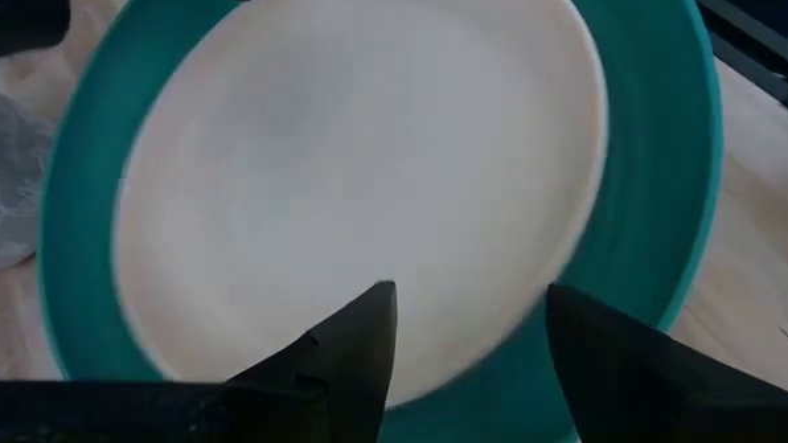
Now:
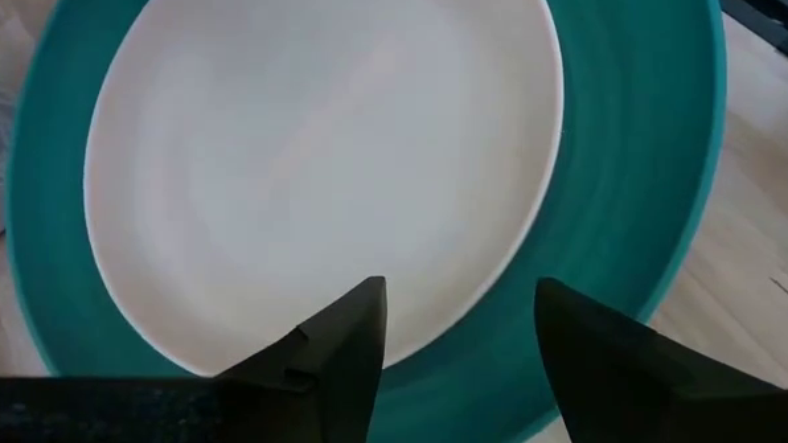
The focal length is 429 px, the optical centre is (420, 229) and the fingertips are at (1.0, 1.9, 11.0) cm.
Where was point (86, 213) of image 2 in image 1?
[115, 221]
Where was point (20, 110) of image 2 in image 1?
[63, 125]
